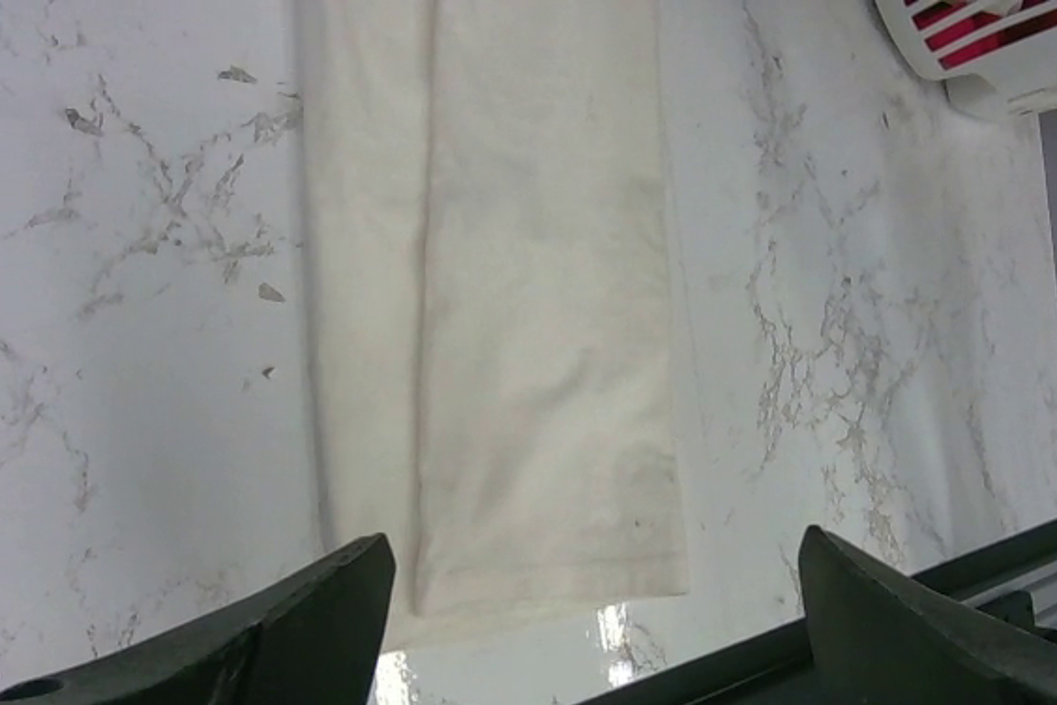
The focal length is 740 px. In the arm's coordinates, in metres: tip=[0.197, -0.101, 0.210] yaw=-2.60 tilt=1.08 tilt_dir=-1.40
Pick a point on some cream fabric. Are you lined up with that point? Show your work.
Cream fabric: at (486, 169)
Where the gripper would land if lowered vertically: (329, 531)
Offset right in the picture ≈ 0.071 m
Offset up in the picture ≈ 0.180 m
Picture right, in the arm's axes = (cos(yaw), sin(yaw)) = (cos(-2.60), sin(-2.60)) = (-0.857, -0.516)
Picture up, in the arm's axes = (-sin(yaw), cos(yaw)) = (0.516, -0.857)
Move = offset right * picture right + offset up * picture up = 0.071 * (-0.857, -0.516) + 0.180 * (0.516, -0.857) = (0.032, -0.191) m
Target = tip + move = (0.197, -0.101) + (0.032, -0.191) = (0.229, -0.292) m
Length of the move = sqrt(0.032^2 + (-0.191)^2) = 0.194 m
Lined up (within 0.02 m)? 0.194 >= 0.02, so no
